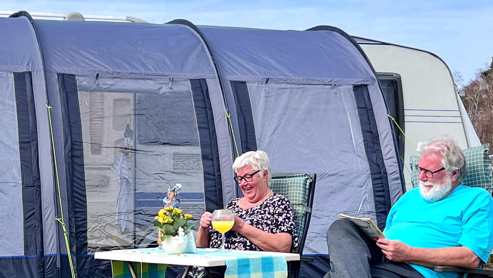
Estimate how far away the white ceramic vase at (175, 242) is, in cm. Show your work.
Opposite edges: (180, 227), (180, 254)
Actual size: about 11.3 cm
Size in the image = 254 - 227 = 27 px
Focal length: about 890 px
Distance = focal length * actual size / size in the image = 890 * 11.3 / 27 = 372.5 cm
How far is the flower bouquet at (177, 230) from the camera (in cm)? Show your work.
Opposite edges: (174, 206), (174, 254)
Actual size: about 20.4 cm
Size in the image = 254 - 206 = 48 px
Distance = focal length * actual size / size in the image = 890 * 20.4 / 48 = 378.2 cm
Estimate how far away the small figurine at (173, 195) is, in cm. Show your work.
Opposite edges: (178, 183), (178, 208)
Actual size: about 11.1 cm
Size in the image = 208 - 183 = 25 px
Distance = focal length * actual size / size in the image = 890 * 11.1 / 25 = 395.2 cm
